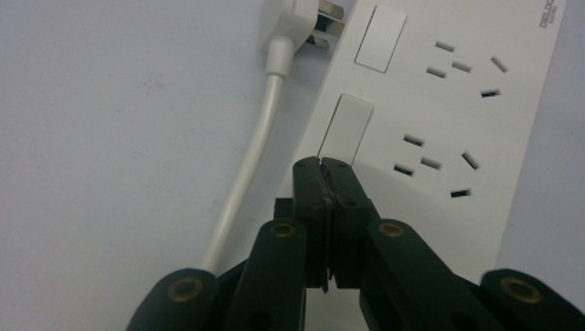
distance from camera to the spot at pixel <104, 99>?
From the lens, the spot at pixel <104, 99> is about 14.8 cm away.
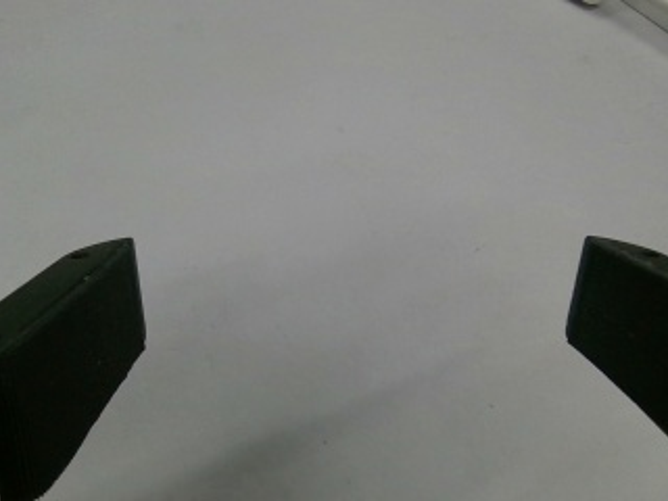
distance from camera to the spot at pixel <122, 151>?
From the lens, the spot at pixel <122, 151> is about 18.8 cm away.
